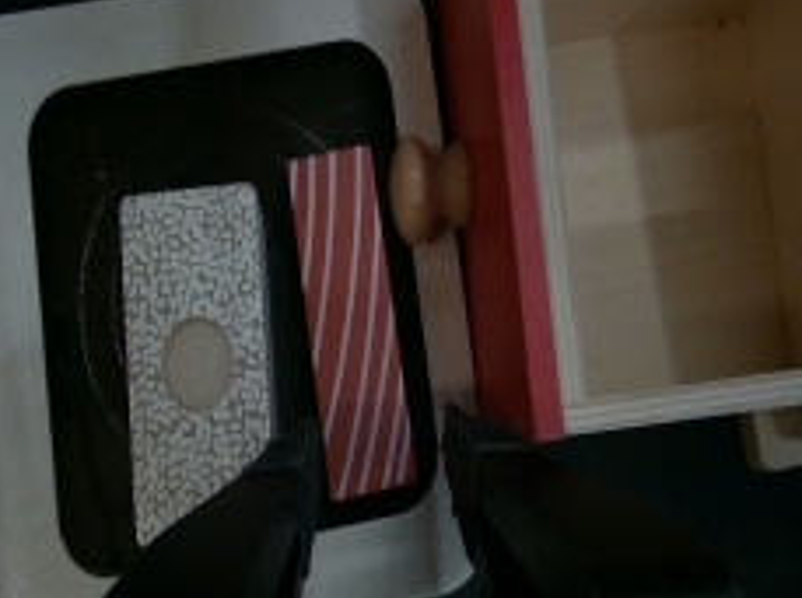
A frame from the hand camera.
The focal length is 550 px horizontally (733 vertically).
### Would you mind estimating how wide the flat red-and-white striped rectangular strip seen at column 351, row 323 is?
I'd put it at 2.5 cm.

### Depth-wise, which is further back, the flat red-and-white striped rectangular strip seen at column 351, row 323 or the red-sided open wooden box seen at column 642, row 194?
The red-sided open wooden box, it's more distant.

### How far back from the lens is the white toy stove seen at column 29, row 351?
The camera is 16.8 cm from the white toy stove seen at column 29, row 351.

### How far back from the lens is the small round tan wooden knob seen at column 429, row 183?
That's 15.9 cm.

